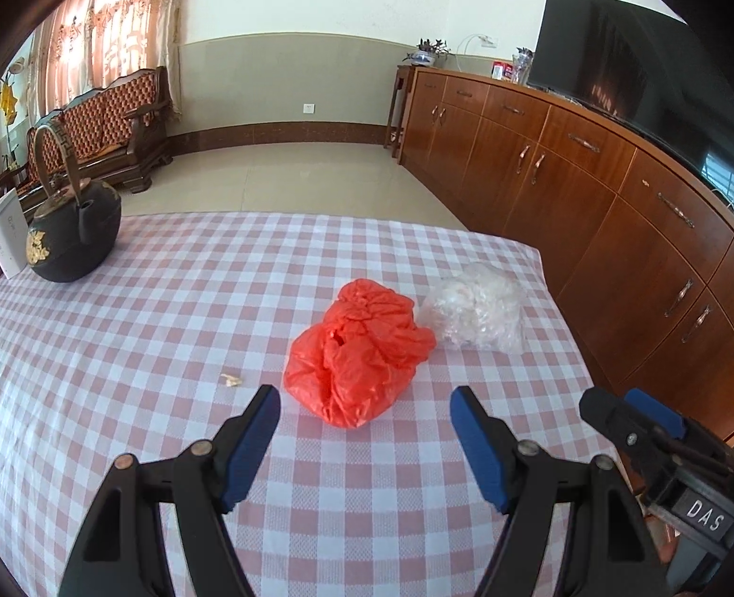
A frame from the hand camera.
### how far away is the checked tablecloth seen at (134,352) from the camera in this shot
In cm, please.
17 centimetres

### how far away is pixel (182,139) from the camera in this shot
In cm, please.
178 centimetres

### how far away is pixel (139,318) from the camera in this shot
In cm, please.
20 centimetres

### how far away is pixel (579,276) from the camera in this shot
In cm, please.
77 centimetres

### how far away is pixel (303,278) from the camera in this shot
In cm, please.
26 centimetres

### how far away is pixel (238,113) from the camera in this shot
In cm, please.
182 centimetres

